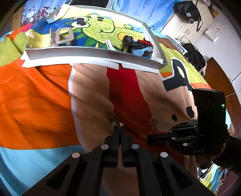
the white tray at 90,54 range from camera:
152 millimetres
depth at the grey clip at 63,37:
139 millimetres
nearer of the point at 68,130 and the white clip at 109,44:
The point at 68,130
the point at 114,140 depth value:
84 millimetres
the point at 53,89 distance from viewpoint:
128 millimetres
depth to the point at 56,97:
129 millimetres
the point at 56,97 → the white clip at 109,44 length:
159 millimetres
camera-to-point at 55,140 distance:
98 millimetres
